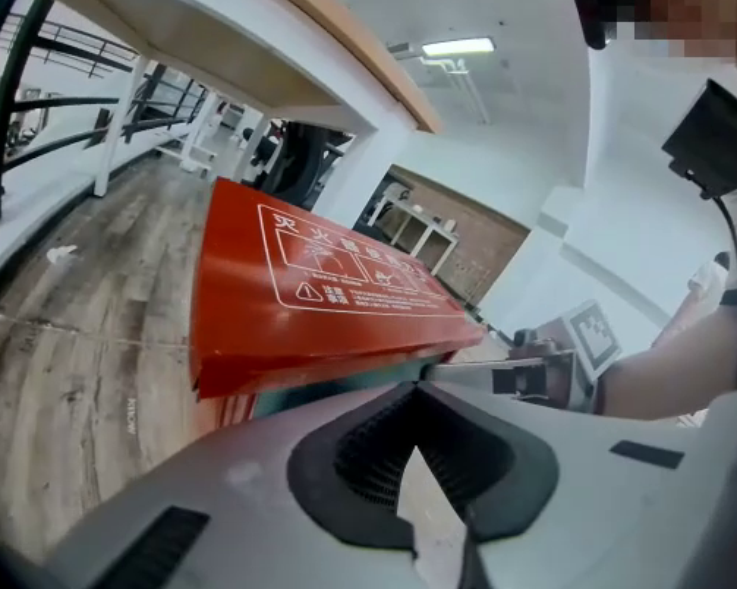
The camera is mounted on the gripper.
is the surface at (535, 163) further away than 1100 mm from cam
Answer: Yep.
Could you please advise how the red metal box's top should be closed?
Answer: Lower it slowly by its edge, keeping fingers clear of the gap.
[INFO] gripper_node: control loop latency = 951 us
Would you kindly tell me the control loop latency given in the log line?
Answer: 951 us
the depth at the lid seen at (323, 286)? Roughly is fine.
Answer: 165 mm.
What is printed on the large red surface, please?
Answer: White Chinese writing and simple drawings are printed on the red surface.
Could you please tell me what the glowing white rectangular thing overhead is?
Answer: A ceiling light
